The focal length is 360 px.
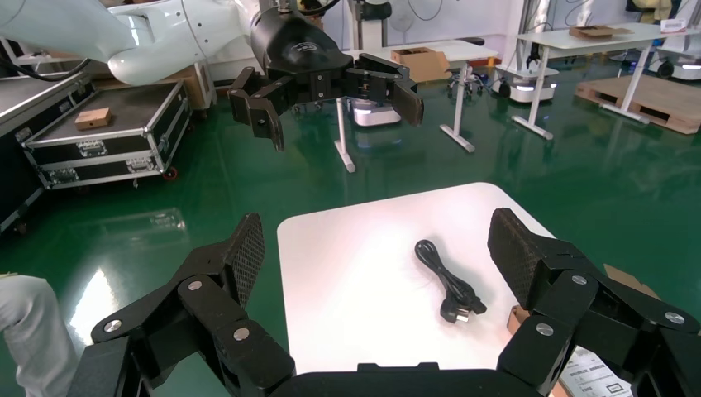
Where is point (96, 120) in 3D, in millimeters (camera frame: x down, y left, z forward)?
(-526, 1642, 2288)

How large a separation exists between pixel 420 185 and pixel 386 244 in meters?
1.680

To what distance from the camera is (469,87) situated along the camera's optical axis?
4.030m

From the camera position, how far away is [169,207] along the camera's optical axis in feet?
7.700

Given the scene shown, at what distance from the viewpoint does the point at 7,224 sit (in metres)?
1.944

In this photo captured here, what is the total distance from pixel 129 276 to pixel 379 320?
1690 mm

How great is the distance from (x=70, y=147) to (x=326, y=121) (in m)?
2.038

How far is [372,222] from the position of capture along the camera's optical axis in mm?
863

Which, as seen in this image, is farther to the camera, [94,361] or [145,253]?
[145,253]

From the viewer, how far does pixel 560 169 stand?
2.500m

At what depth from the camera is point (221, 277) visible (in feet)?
0.353

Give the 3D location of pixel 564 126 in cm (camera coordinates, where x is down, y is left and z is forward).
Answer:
(-65.2, -182.6, 309.0)

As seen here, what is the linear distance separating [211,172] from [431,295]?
242.6cm

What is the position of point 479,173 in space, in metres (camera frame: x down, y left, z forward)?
(-0.204, -0.887, 2.510)

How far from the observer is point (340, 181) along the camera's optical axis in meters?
2.528

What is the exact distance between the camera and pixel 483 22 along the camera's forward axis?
3.681 meters

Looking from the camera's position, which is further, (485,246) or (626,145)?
(626,145)

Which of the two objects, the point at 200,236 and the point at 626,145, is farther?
the point at 626,145

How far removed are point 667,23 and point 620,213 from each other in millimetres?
1871

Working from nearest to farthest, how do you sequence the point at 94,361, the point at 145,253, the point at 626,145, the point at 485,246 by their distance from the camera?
1. the point at 94,361
2. the point at 485,246
3. the point at 145,253
4. the point at 626,145

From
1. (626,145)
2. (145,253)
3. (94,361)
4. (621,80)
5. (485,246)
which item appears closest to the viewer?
(94,361)

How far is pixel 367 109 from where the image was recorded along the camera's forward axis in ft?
10.385

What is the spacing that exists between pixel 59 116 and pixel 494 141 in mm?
3240
